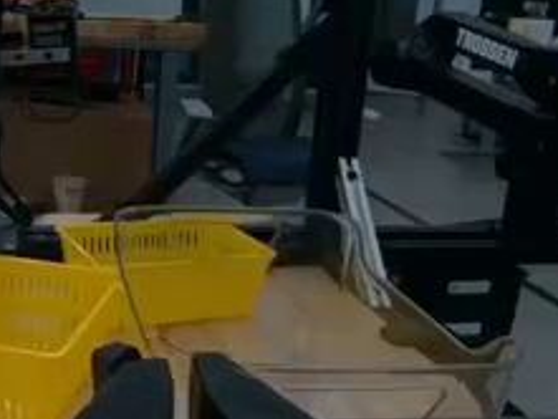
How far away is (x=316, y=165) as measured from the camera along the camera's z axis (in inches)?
33.06

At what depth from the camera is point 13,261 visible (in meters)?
0.575

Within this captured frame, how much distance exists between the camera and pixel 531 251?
0.959 m

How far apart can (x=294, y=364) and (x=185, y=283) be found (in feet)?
0.344

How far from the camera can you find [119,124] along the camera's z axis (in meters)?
2.731

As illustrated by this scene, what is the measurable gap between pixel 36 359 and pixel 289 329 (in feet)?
0.891

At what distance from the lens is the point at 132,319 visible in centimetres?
62.5

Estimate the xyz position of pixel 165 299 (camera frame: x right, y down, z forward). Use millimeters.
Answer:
(-90, 71, 639)

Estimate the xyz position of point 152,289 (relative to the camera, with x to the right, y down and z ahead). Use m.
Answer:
(-0.099, 0.062, 0.631)

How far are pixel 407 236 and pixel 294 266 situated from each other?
0.136m

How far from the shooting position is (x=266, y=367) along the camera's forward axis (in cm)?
59.6

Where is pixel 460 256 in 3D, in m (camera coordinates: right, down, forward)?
(0.185, 0.051, 0.911)

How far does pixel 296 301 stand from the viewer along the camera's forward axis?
749mm

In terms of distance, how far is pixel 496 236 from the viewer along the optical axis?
3.111 feet

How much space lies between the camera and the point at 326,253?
2.785 feet
